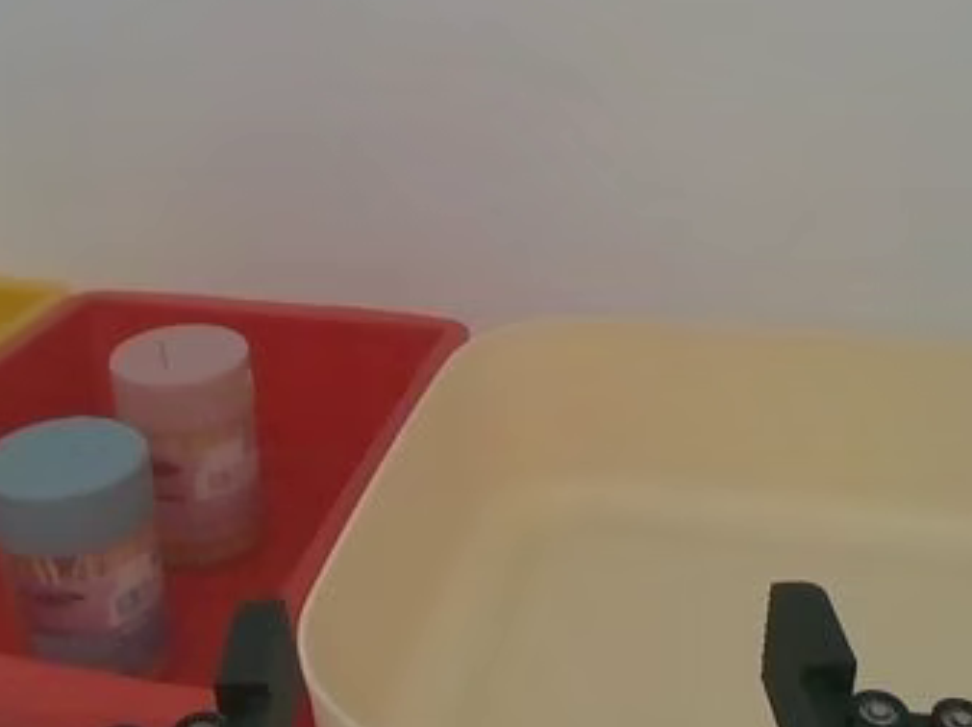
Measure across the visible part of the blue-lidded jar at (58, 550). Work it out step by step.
Physical size ≈ 4.3 cm
Edge pixels: (1, 557), (156, 540)
Size in pixels = sqrt((156 - 1)^2 + (557 - 540)^2) = 156 px
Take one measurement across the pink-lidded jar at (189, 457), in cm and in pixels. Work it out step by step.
Physical size ≈ 8.5 cm
Edge pixels: (177, 328), (200, 564)
Size in pixels = sqrt((200 - 177)^2 + (564 - 328)^2) = 237 px
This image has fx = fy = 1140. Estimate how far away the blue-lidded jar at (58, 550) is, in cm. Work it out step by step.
Distance from the camera = focal length * physical size / size in pixels = 1140 * 4.3 / 156 = 31.4 cm
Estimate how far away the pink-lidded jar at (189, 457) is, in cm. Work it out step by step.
Distance from the camera = focal length * physical size / size in pixels = 1140 * 8.5 / 237 = 40.9 cm
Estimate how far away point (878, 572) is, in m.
0.42
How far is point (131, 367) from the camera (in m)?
0.39
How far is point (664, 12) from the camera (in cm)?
44.5
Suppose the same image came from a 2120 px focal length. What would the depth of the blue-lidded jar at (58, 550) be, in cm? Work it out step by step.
Distance from the camera = focal length * physical size / size in pixels = 2120 * 4.3 / 156 = 58.4 cm
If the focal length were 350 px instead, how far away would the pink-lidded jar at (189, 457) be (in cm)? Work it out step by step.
Distance from the camera = focal length * physical size / size in pixels = 350 * 8.5 / 237 = 12.6 cm
